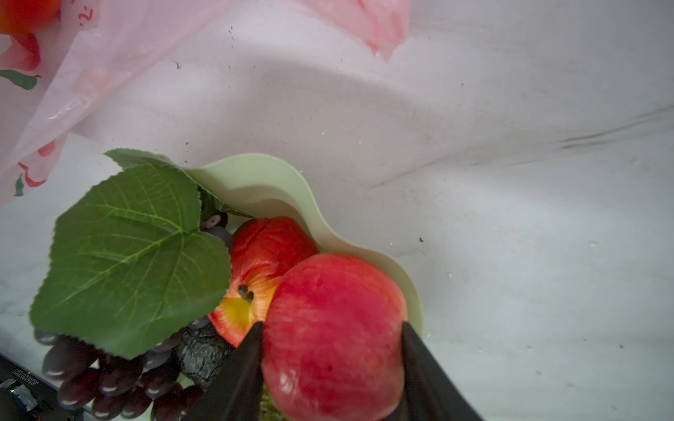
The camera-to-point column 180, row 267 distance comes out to 10 centimeters.
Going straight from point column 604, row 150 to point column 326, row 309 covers 16 centimeters.
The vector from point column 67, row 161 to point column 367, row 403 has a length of 32 centimeters.
